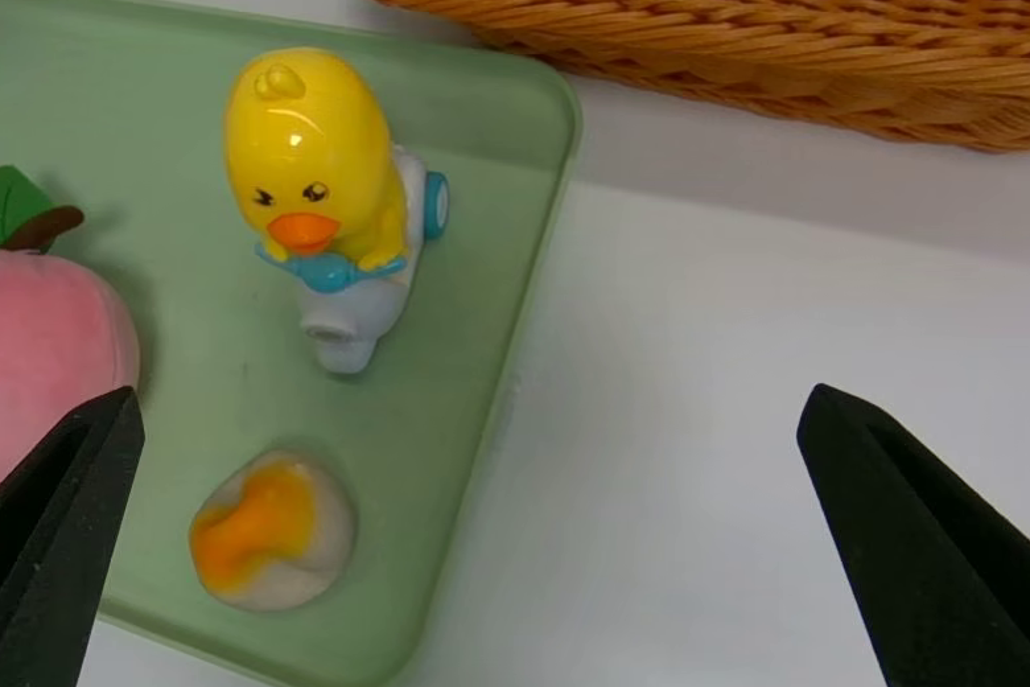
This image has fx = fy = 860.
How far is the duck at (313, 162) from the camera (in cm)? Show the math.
True size ≈ 5.2 cm
Endpoints: (230, 183), (392, 144)
Size in pixels = √((392 - 230)² + (183 - 144)²) = 167 px
Distance from the camera = focal length × true size / size in pixels = 860 × 5.2 / 167 = 26.8 cm
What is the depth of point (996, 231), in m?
0.32
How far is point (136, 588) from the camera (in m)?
0.35
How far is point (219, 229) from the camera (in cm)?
38.0
